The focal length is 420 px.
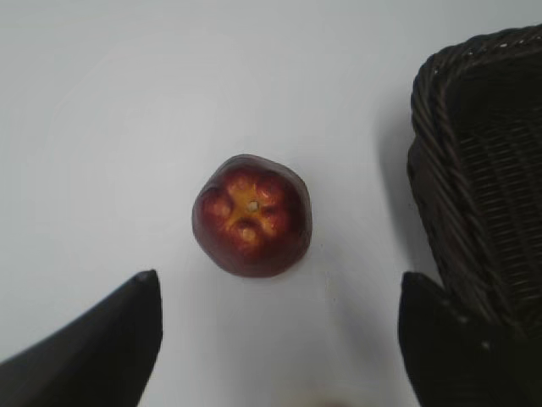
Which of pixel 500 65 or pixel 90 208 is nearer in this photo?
pixel 500 65

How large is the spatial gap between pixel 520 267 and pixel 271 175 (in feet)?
0.687

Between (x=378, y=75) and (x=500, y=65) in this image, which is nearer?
(x=500, y=65)

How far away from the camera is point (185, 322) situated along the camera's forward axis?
11.25 inches

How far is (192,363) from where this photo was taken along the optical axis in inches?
11.12

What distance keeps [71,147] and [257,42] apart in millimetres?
156

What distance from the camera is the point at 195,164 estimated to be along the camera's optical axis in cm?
30.2

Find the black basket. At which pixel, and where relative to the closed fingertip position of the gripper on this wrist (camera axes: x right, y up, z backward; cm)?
(474, 170), offset (15.3, 4.7, -19.9)

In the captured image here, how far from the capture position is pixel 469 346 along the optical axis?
0.269ft

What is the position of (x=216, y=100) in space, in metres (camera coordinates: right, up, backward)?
(-0.041, 0.067, -0.312)

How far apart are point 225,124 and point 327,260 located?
0.126 metres

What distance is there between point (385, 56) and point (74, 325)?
0.312 m

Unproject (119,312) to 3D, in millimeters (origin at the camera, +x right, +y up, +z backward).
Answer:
(-33, -27, -93)

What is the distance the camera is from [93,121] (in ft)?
0.976

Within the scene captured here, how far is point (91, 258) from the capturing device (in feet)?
0.931

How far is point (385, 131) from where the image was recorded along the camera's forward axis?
326 millimetres

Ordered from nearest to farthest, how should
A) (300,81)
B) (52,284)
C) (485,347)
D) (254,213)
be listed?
1. (485,347)
2. (254,213)
3. (52,284)
4. (300,81)

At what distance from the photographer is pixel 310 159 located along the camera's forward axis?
315 millimetres

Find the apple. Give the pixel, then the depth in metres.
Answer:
[251, 216], 0.226 metres
